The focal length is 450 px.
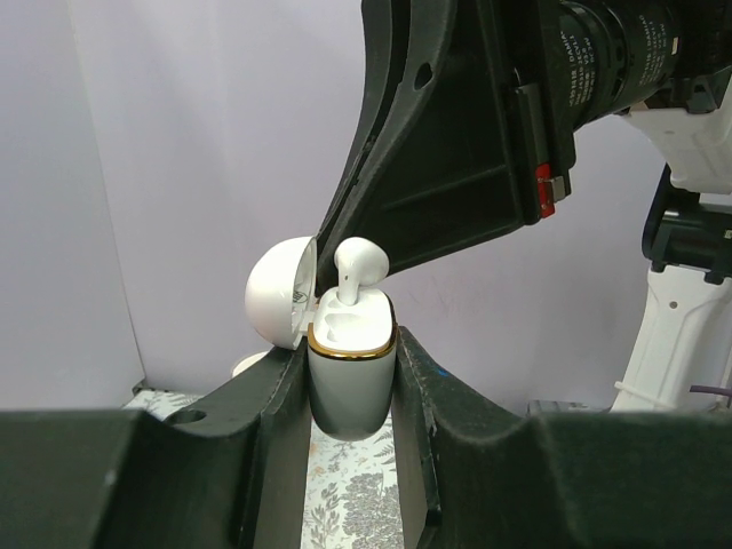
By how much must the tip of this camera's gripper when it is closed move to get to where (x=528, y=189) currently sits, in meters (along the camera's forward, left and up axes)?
(0.014, -0.064, 0.051)

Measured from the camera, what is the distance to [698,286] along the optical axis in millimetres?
404

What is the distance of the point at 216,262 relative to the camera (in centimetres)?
79.4

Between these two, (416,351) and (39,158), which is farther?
(39,158)

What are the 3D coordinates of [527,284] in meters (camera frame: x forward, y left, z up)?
(0.701, -0.268, -0.009)

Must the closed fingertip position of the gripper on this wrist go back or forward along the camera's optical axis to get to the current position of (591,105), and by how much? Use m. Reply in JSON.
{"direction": "forward", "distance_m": 0.037}

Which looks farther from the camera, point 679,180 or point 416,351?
point 679,180

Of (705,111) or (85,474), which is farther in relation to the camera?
(705,111)

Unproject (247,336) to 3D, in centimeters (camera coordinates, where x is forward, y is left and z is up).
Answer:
(83.3, 20.3, -10.8)

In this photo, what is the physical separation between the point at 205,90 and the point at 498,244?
514mm

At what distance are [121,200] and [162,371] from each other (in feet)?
1.13

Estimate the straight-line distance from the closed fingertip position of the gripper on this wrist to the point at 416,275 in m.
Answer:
0.59

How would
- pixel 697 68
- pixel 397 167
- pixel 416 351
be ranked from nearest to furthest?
pixel 416 351
pixel 397 167
pixel 697 68

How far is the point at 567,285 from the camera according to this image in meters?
0.69

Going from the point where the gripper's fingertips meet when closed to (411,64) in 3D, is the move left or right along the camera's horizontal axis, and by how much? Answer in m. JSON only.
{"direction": "right", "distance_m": 0.020}

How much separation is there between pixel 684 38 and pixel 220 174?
0.65 metres

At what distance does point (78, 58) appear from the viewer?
2.356 feet

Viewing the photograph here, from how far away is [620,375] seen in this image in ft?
2.37

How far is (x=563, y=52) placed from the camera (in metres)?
0.15

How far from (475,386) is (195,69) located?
2.263 feet

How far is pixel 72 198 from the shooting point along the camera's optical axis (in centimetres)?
72.3

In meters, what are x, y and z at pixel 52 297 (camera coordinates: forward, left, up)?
(0.695, 0.478, -0.030)

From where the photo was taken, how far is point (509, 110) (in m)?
0.15

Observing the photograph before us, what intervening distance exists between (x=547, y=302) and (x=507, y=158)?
0.60 metres

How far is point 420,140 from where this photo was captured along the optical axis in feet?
0.50

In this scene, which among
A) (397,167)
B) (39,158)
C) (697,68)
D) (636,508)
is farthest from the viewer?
(39,158)

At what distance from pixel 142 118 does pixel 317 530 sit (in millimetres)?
674
